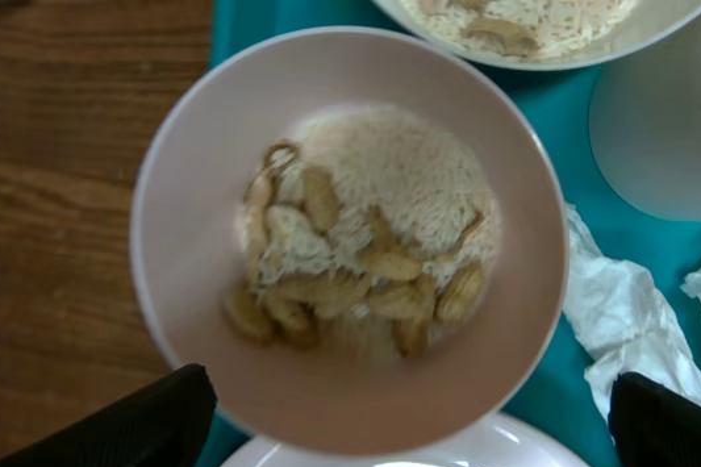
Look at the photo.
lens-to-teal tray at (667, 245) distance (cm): 15.6
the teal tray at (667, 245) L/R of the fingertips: right
